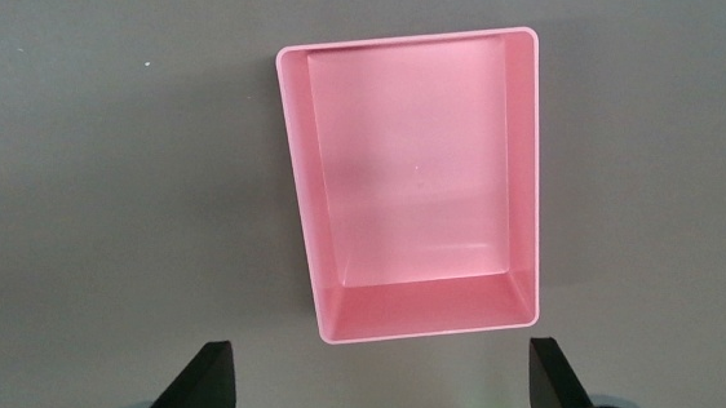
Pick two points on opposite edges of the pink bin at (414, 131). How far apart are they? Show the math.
Actual size ≈ 32.4 cm
Opposite edges: (405, 38), (430, 334)
Size in pixels = √((430 - 405)² + (334 - 38)²) = 297 px
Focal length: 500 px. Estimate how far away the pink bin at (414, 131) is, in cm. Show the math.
Depth = focal length × actual size / size in pixels = 500 × 32.4 / 297 = 54.5 cm
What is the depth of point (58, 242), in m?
0.599
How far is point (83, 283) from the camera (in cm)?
61.7
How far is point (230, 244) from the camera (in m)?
0.607
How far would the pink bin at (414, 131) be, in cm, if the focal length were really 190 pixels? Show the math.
Depth = focal length × actual size / size in pixels = 190 × 32.4 / 297 = 20.7 cm
